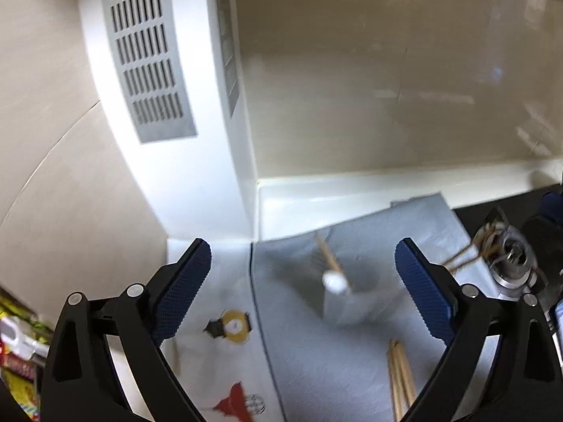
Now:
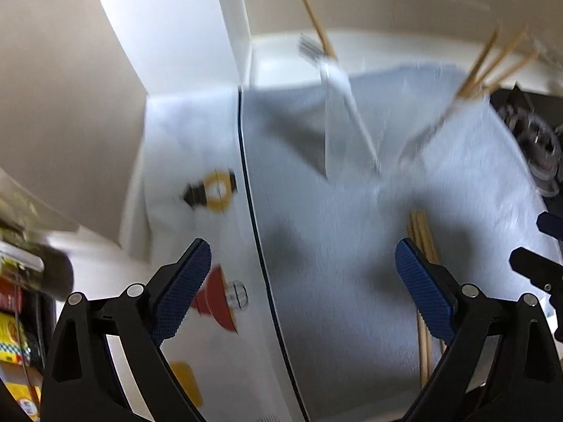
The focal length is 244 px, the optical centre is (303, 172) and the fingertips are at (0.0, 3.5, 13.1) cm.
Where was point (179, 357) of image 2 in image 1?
out of view
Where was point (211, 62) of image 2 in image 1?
[225, 218]
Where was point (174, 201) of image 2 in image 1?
[197, 332]
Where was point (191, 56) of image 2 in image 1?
[210, 215]
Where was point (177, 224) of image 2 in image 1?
[201, 349]
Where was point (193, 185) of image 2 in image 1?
[212, 319]
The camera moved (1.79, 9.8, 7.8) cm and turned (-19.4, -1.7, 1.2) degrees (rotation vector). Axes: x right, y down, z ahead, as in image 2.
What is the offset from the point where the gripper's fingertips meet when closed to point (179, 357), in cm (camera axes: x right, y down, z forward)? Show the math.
In image 1: out of view, so can't triangulate
Depth by eye ≈ 18.3 cm
Right of the camera ≈ -13.5 cm
Down from the camera ≈ 20.1 cm
Offset = (right, down, depth) − fingertips = (-13.5, 20.1, 18.3) − (0.0, 3.5, 13.1) = (-13.5, 16.6, 5.2) cm
Would closing now pinch that exact spot? no
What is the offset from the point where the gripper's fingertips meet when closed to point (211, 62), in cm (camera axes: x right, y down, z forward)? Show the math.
In image 1: (225, 218)
Lens distortion: too large to triangulate
Depth by eye ≈ 27.6 cm
Right of the camera ≈ -11.8 cm
Down from the camera ≈ -14.3 cm
Offset = (right, down, depth) − fingertips = (-11.8, -14.3, 27.6) − (0.0, 3.5, 13.1) = (-11.8, -17.8, 14.5) cm
Would closing now pinch that exact spot? no
